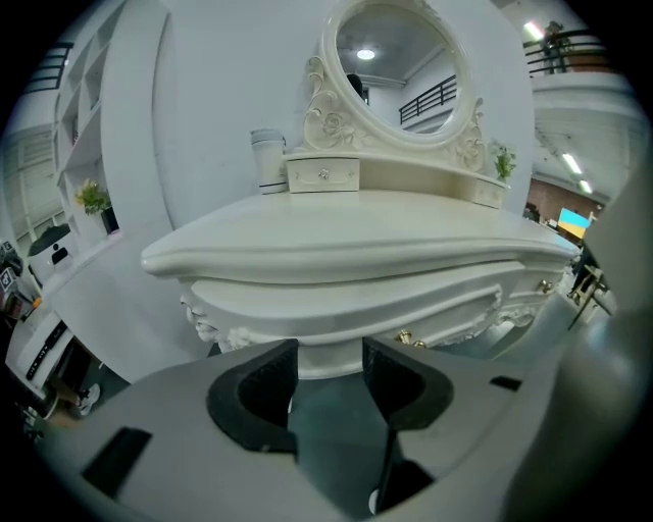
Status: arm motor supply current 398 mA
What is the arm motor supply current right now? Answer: The arm motor supply current is 398 mA.
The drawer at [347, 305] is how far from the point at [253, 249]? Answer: The point at [253, 249] and the drawer at [347, 305] sit about 74 mm from each other.
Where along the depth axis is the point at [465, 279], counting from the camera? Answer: The distance between the lens and the point at [465, 279] is 106 mm.
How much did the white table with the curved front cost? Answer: I can't tell its price from the photo.
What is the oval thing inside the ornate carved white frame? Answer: A mirror
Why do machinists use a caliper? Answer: They use it to measure the dimensions of parts precisely.
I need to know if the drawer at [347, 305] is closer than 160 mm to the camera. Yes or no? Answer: Yes.
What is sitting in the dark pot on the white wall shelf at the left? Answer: Plant
